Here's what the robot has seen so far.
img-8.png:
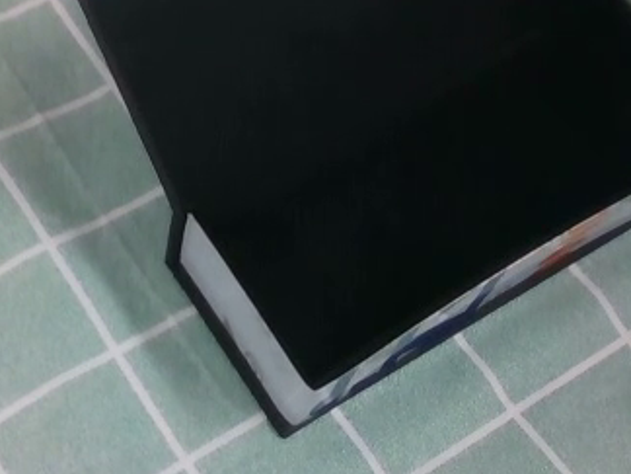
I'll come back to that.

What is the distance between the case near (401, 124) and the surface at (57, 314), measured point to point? That's roughly 11.5 cm.
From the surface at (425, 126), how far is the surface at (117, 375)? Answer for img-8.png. About 11.5 cm.
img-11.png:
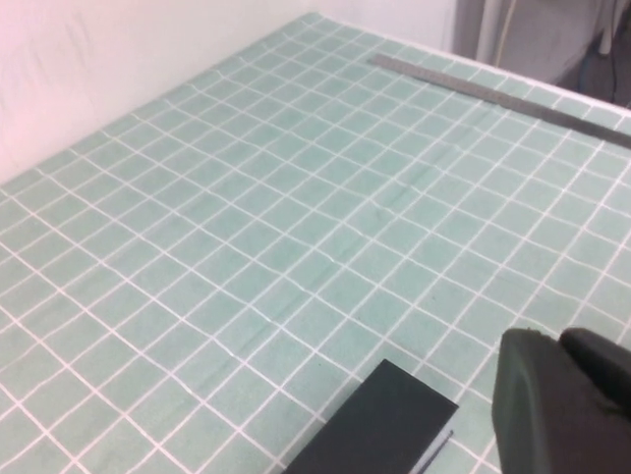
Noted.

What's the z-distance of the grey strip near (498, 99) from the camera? The camera is 76.8 cm from the grey strip near (498, 99).
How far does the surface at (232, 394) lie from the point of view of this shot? 49.5 cm, roughly.
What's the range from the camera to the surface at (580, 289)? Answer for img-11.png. 54.8 cm from the camera.
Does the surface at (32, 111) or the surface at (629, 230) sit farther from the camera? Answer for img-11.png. Looks like the surface at (32, 111).
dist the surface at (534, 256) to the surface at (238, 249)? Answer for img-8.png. That's roughly 8.8 cm.
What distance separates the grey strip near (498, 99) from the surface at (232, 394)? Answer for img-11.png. Looks like 49.9 cm.
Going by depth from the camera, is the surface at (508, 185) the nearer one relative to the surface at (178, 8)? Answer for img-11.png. yes
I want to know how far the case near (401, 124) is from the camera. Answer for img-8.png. The camera is 34.3 cm from the case near (401, 124).
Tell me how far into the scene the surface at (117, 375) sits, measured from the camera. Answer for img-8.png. That's 33.9 cm.
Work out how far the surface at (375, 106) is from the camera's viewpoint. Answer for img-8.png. It's 34.2 cm away.
